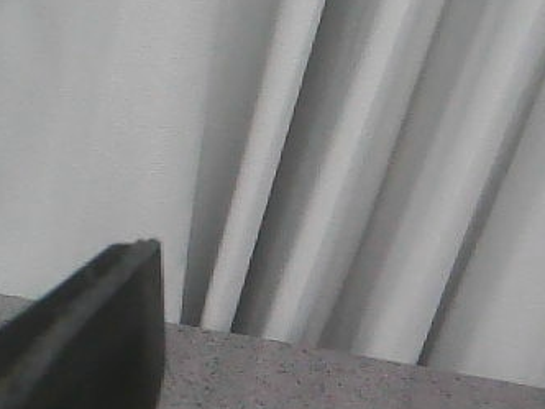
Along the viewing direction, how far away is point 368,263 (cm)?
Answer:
~72.1 centimeters.
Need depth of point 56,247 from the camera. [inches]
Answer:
~25.1 inches.
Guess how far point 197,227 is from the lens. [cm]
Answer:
~66.5 centimeters.
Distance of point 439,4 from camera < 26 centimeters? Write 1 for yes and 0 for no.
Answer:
0
